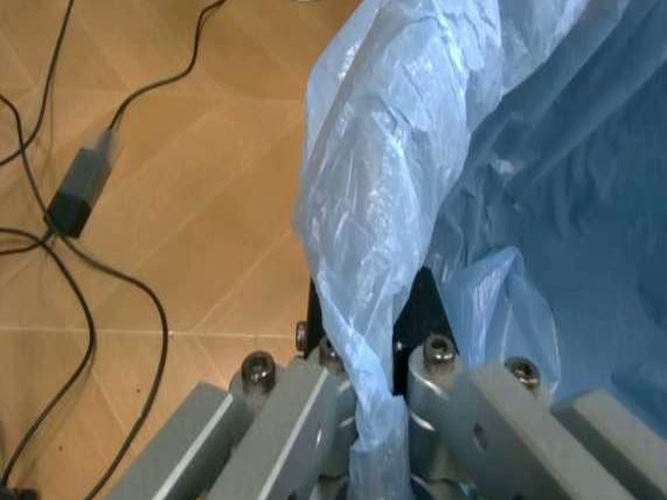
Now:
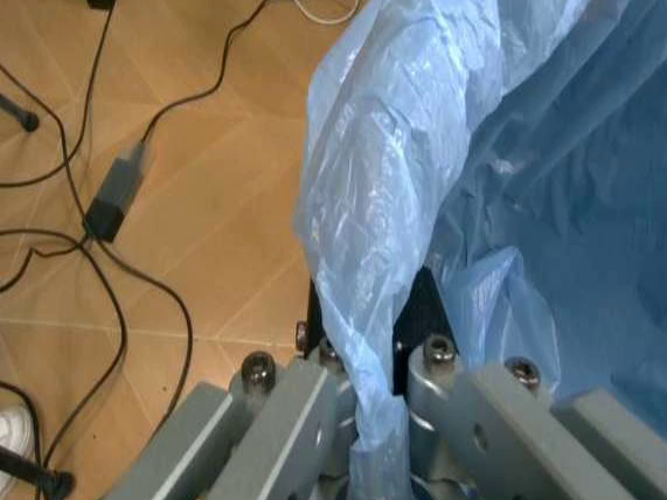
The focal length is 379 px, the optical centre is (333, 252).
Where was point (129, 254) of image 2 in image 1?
[96, 249]
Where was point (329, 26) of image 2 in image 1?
[308, 3]
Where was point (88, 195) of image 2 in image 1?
[50, 189]
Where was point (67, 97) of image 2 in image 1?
[26, 88]
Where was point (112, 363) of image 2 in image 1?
[80, 367]
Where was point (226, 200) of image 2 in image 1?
[201, 187]
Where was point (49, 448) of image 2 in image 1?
[9, 463]
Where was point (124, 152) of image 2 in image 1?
[89, 142]
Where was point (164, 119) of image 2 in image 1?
[132, 106]
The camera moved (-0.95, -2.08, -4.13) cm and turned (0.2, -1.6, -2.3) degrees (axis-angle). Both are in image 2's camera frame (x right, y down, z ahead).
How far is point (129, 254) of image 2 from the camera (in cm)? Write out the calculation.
In image 1: (96, 249)
Lens distortion: small
Without the rotation = (96, 249) rotated by (-0.2, 1.6, 2.3) degrees = (111, 241)
Disparity in x = 111 - 129 = -18 px
Pixels from centre = 111 - 333 = -222 px
Depth = (focal length * move right - pixels from centre * move ahead) / disparity = (379 * (-0.95) - (-222) * (-4.13)) / (-18) = (-360.05 - 916.86) / (-18) = -1276.91 / (-18) = 70.9 cm
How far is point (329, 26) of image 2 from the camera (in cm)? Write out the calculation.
In image 1: (308, 3)
Lens distortion: small, but non-square pixels can throw off triangulation
Depth by eye: about 96.9 cm
